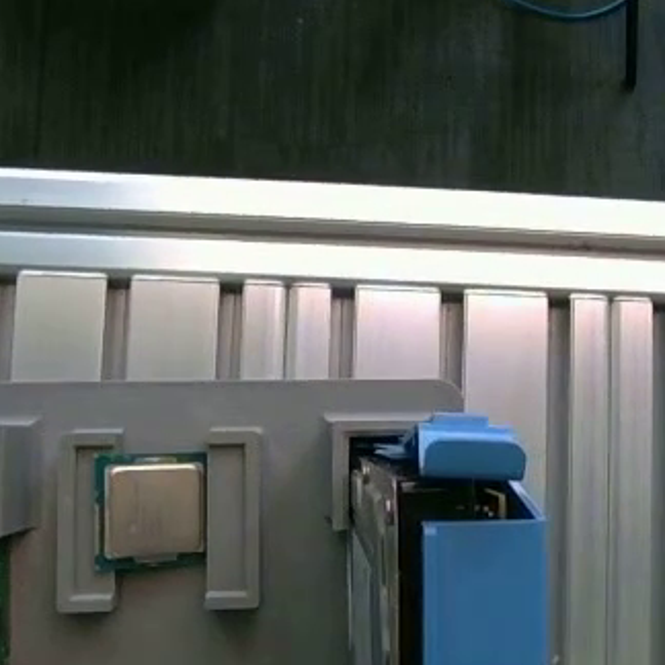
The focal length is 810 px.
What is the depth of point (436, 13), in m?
1.16
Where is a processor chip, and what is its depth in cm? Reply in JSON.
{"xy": [150, 493], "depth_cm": 26.3}
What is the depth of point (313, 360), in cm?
28.9
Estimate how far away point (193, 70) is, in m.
1.12
